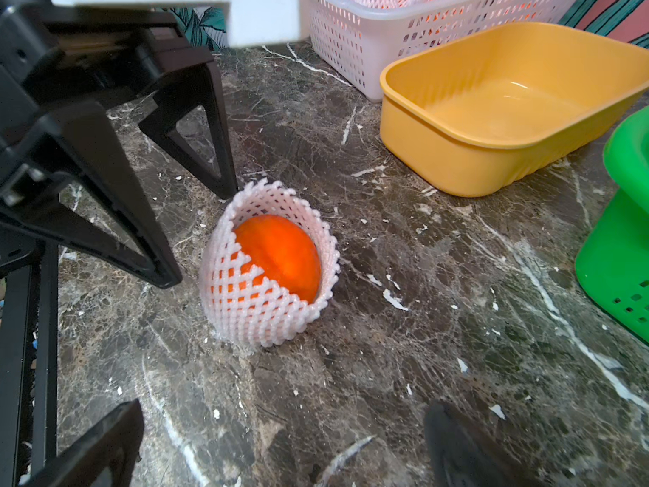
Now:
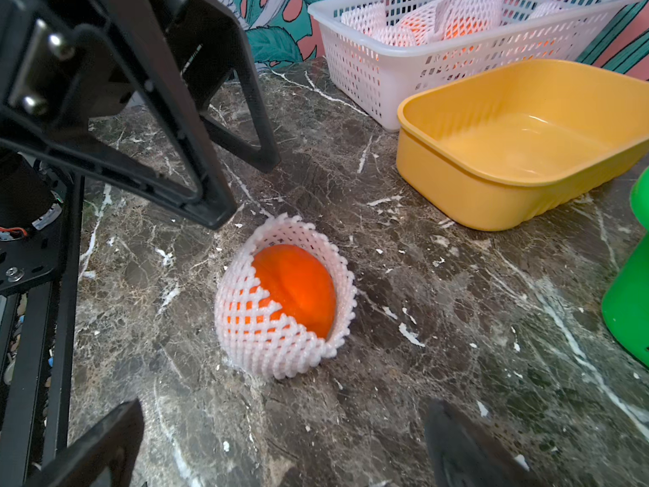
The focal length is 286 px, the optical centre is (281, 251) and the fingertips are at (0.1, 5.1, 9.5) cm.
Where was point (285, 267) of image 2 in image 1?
[268, 236]
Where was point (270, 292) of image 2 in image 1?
[252, 257]
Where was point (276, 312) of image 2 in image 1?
[258, 276]
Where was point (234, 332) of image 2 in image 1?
[218, 302]
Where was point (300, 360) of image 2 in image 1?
[285, 325]
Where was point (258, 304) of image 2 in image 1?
[239, 270]
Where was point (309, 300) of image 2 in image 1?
[293, 267]
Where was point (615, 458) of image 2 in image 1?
[582, 402]
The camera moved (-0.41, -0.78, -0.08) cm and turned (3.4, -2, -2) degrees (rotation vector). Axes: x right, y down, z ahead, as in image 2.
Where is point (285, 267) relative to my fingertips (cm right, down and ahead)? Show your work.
Same point in image 1: (268, 236)
Lens distortion: small, but non-square pixels can throw off triangulation
Depth ≈ 17.6 cm
Right of the camera = (x - centre x) · depth / focal length = (285 - 281) · 17.6 / 286 = 0.2 cm
Down from the camera = (y - centre y) · depth / focal length = (267 - 251) · 17.6 / 286 = 1.0 cm
From the fingertips = (right, down, depth) - fingertips = (0.2, 1.0, 17.6) - (0.1, 5.1, 9.5) = (0.1, -4.1, 8.1) cm
Between the fingers? no
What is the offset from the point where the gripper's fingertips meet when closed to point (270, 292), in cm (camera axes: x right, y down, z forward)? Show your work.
Same point in image 1: (252, 257)
Lens distortion: small, but non-square pixels can throw off triangulation
Depth ≈ 16.3 cm
Right of the camera = (x - centre x) · depth / focal length = (270 - 281) · 16.3 / 286 = -0.6 cm
Down from the camera = (y - centre y) · depth / focal length = (292 - 251) · 16.3 / 286 = 2.3 cm
From the fingertips = (right, down, depth) - fingertips = (-0.6, 2.3, 16.3) - (0.1, 5.1, 9.5) = (-0.7, -2.8, 6.8) cm
Between the fingers? no
